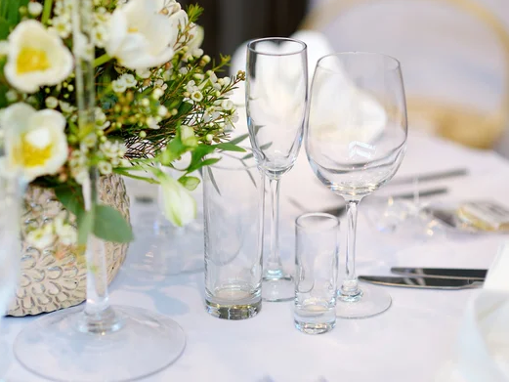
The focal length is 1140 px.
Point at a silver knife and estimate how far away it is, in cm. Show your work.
Pixel: (342, 207)
Edge pixels: (297, 207), (447, 190)
Apparent size = sqrt((447 - 297)^2 + (207 - 190)^2) = 151 px
Actual size: about 15.1 cm
Depth = focal length * actual size / apparent size = 1140 * 15.1 / 151 = 114.0 cm
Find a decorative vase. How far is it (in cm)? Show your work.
Pixel: (59, 259)
Edge pixels: (21, 316), (109, 175)
Apparent size = sqrt((109 - 21)^2 + (316 - 175)^2) = 166 px
Actual size: about 12.9 cm
Depth = focal length * actual size / apparent size = 1140 * 12.9 / 166 = 88.6 cm
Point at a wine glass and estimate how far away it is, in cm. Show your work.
Pixel: (357, 147)
Edge pixels: (357, 53), (357, 317)
Apparent size = 317 - 53 = 264 px
Actual size: about 21.0 cm
Depth = focal length * actual size / apparent size = 1140 * 21.0 / 264 = 90.7 cm
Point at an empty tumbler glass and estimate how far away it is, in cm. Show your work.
Pixel: (316, 272)
Edge pixels: (314, 333), (318, 213)
Apparent size = sqrt((318 - 314)^2 + (333 - 213)^2) = 120 px
Actual size: about 9.2 cm
Depth = focal length * actual size / apparent size = 1140 * 9.2 / 120 = 87.4 cm
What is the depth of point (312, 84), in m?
0.892
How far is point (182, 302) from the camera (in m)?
0.945
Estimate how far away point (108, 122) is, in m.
0.829
